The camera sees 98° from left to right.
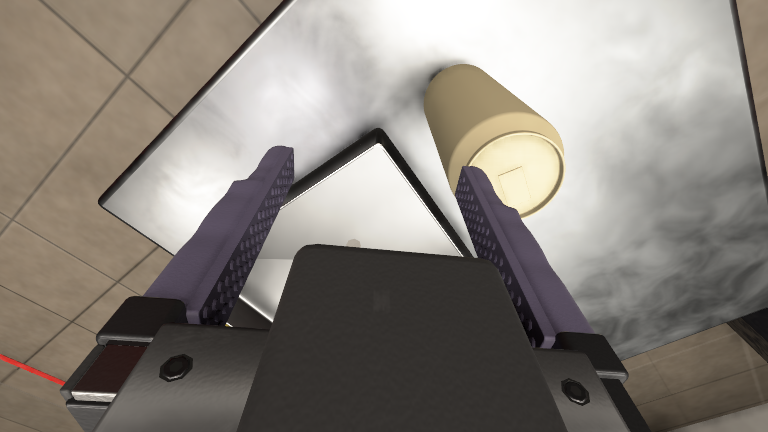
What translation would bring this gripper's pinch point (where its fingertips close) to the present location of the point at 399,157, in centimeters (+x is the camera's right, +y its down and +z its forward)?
(2.0, -4.0, 19.0)

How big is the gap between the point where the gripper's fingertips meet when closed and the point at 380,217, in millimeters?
254

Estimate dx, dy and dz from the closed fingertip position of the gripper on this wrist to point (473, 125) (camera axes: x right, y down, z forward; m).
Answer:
(0.055, -0.031, 0.028)

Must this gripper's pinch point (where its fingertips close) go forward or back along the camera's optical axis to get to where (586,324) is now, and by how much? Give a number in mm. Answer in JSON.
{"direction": "back", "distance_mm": 81}

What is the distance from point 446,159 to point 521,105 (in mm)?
54

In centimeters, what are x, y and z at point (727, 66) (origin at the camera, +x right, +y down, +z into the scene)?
(33.4, -14.5, 32.9)

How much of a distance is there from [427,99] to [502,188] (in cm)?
14.8

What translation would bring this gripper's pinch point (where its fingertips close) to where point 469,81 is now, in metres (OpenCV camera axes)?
(0.068, -0.081, 0.091)

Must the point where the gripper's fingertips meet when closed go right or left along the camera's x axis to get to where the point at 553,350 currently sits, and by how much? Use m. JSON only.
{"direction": "right", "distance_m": 0.036}

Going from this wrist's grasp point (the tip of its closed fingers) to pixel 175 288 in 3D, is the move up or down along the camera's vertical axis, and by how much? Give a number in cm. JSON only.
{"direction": "down", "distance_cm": 3.9}

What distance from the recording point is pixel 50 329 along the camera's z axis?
177.5 cm

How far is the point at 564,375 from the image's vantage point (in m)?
0.06

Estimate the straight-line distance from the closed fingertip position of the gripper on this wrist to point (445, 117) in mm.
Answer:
99

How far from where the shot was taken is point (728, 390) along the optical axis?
2.13 meters

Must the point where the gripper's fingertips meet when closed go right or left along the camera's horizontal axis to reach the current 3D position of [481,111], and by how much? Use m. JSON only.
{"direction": "right", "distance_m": 0.062}

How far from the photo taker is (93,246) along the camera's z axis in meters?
1.47

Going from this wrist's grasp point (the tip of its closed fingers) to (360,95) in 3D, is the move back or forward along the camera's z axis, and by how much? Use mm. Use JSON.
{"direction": "forward", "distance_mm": 175}

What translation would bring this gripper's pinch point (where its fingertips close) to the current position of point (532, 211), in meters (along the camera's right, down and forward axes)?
(0.094, 0.019, 0.041)

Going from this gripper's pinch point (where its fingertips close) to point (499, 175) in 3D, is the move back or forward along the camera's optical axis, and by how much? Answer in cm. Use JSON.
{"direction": "forward", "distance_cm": 2.7}

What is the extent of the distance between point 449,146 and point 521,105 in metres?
0.05
